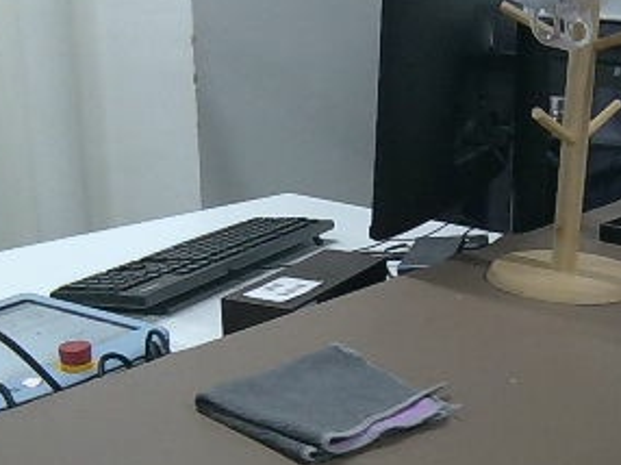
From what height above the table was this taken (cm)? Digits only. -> 26.6
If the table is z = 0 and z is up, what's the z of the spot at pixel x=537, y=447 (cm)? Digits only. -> 0.0
